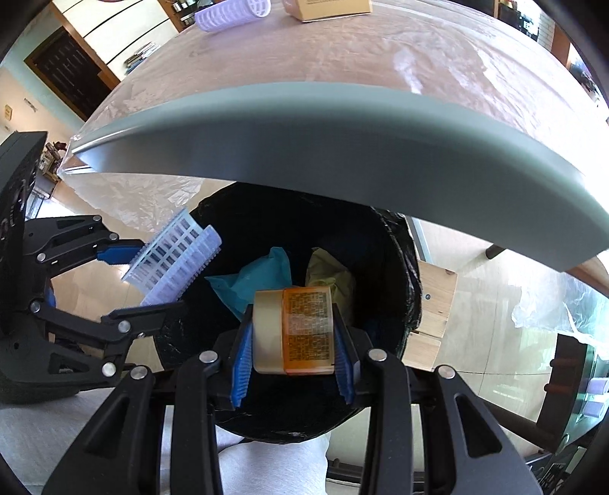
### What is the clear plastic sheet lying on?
The grey-edged table

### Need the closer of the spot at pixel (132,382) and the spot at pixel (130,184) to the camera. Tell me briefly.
The spot at pixel (132,382) sits closer.

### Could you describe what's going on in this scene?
A black gripper with blue pads holds a small cream item with an orange label above a bin lined with a black bag. Another gripper on the left holds a pale lavender plastic piece full of holes. A grey-edged table covered in clear plastic stretches across the top, with a shiny tiled floor below.

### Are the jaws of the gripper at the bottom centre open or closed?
They are closed around an item, holding it between the blue pads.

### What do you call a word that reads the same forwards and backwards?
It is called a palindrome.

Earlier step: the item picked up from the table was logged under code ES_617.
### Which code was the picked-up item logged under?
ES_617

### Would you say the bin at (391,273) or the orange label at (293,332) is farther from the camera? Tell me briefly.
That would be the bin.

